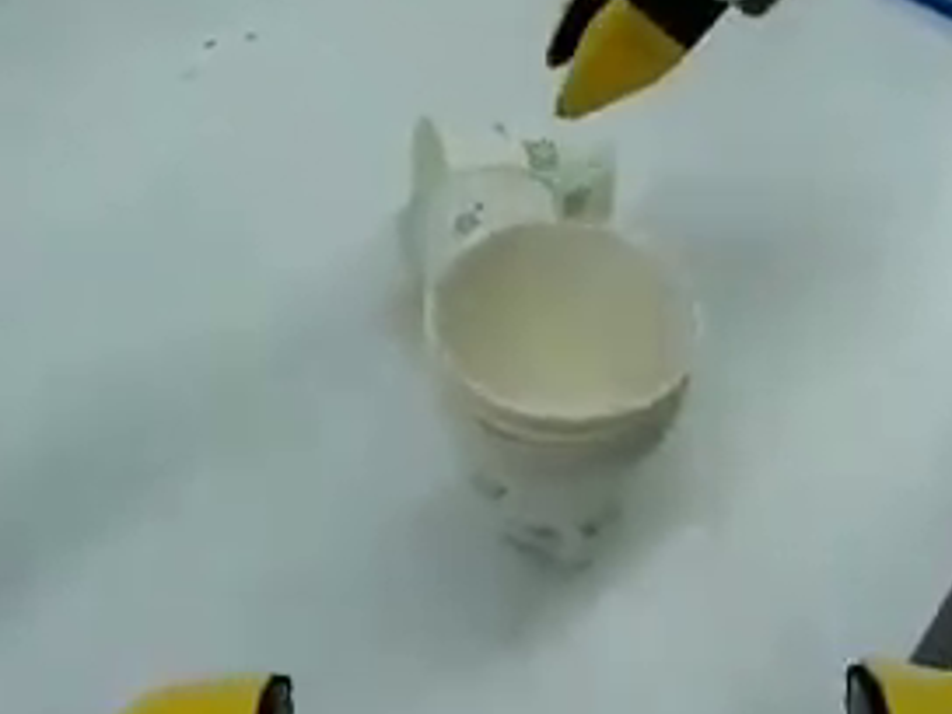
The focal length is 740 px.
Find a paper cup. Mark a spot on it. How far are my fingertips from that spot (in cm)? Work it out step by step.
Where the fingertips would meet: at (547, 619), depth ≈ 12.4 cm
Paper cup: at (558, 320), depth ≈ 21.6 cm
Forward = object depth - fingertip depth = 21.6 - 12.4 = 9.2 cm
Right of the fingertips ≈ 0.2 cm
Down from the fingertips ≈ -5.5 cm
Distance = √(forward² + right² + down²) = √(9.2² + 0.2² + (-5.5)²) = 10.7 cm
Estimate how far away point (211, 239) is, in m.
0.362
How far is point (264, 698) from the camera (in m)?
0.094
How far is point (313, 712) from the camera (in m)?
0.213
